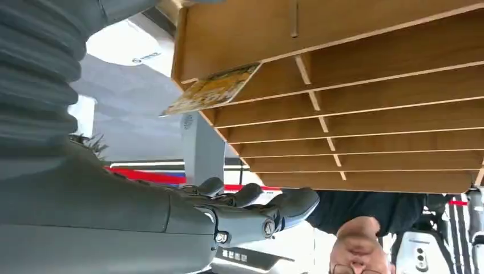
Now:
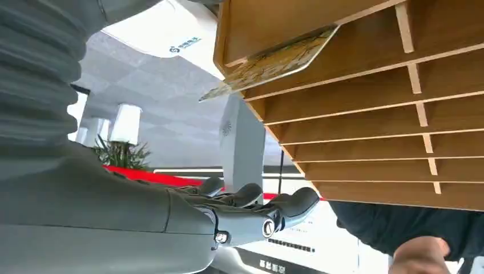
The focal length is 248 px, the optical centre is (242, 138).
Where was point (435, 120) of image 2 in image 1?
[332, 128]
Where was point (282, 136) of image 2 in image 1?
[228, 136]
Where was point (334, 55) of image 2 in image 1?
[262, 79]
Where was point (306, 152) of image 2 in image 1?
[248, 150]
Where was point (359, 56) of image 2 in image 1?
[278, 82]
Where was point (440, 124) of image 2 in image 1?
[336, 131]
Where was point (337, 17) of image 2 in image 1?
[259, 58]
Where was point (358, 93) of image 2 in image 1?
[281, 107]
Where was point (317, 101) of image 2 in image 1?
[253, 112]
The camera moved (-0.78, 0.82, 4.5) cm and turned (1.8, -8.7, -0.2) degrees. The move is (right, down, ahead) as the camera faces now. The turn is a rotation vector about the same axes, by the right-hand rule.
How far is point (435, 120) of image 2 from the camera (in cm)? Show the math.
Same point in image 1: (332, 128)
Lens distortion: small
With the camera's turn undone = (332, 128) rotated by (-1.8, 8.7, 0.2) degrees = (377, 136)
Disparity in x = 377 - 435 = -58 px
Pixels from centre = 377 - 242 = 135 px
Depth = (focal length * move right - pixels from centre * move ahead) / disparity = (248 * (-0.78) - 135 * 4.5) / (-58) = (-193.44 - 607.5) / (-58) = -800.94 / (-58) = 13.8 cm
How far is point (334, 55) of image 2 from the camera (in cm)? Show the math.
Same point in image 1: (262, 79)
Lens distortion: small
With the camera's turn undone = (262, 79) rotated by (-1.8, 8.7, 0.2) degrees = (301, 86)
Disparity in x = 301 - 334 = -33 px
Pixels from centre = 301 - 242 = 59 px
Depth = (focal length * move right - pixels from centre * move ahead) / disparity = (248 * (-0.78) - 59 * 4.5) / (-33) = (-193.44 - 265.5) / (-33) = -458.94 / (-33) = 13.9 cm
